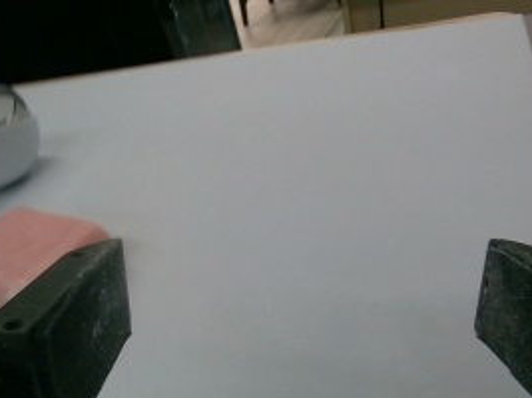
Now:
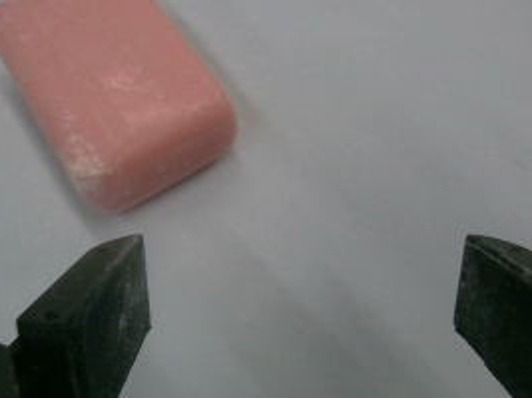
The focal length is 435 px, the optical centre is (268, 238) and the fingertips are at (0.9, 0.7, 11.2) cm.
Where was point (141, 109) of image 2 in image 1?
[48, 250]
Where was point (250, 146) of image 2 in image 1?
[137, 257]
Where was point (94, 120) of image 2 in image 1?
[18, 267]
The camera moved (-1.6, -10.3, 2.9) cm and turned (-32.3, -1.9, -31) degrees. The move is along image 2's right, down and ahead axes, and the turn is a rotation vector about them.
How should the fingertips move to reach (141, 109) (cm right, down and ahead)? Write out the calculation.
Match in image 1: (48, 250)
Lens distortion: small
With the camera's turn undone = (48, 250) rotated by (32.3, 1.9, 31) degrees = (120, -157)
Parallax in y = -157 - 109 = -266 px
Pixels from centre = -157 - 238 = -395 px
Depth = (focal length · move down - pixels from centre · move ahead) / parallax = (435 · (-10.3) - (-395) · 2.9) / (-266) = (-4480.5 - (-1145.5)) / (-266) = -3335 / (-266) = 12.5 cm
Right of the camera = (x - centre x) · depth / focal length = (141 - 268) · 12.5 / 435 = -3.6 cm
Down from the camera = (y - centre y) · depth / focal length = (109 - 238) · 12.5 / 435 = -3.7 cm
From the fingertips = (right, down, depth) - fingertips = (-3.6, -3.7, 12.5) - (0.9, 0.7, 11.2) = (-4.5, -4.4, 1.3) cm
Between the fingers? no
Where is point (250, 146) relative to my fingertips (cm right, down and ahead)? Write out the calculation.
Match in image 1: (137, 257)
Lens distortion: small
With the camera's turn undone = (137, 257) rotated by (32.3, 1.9, 31) degrees = (213, -83)
Parallax in y = -83 - 146 = -229 px
Pixels from centre = -83 - 238 = -321 px
Depth = (focal length · move down - pixels from centre · move ahead) / parallax = (435 · (-10.3) - (-321) · 2.9) / (-229) = (-4480.5 - (-930.9)) / (-229) = -3549.6 / (-229) = 15.5 cm
Right of the camera = (x - centre x) · depth / focal length = (250 - 268) · 15.5 / 435 = -0.6 cm
Down from the camera = (y - centre y) · depth / focal length = (146 - 238) · 15.5 / 435 = -3.3 cm
From the fingertips = (right, down, depth) - fingertips = (-0.6, -3.3, 15.5) - (0.9, 0.7, 11.2) = (-1.5, -4.0, 4.3) cm
Between the fingers? no
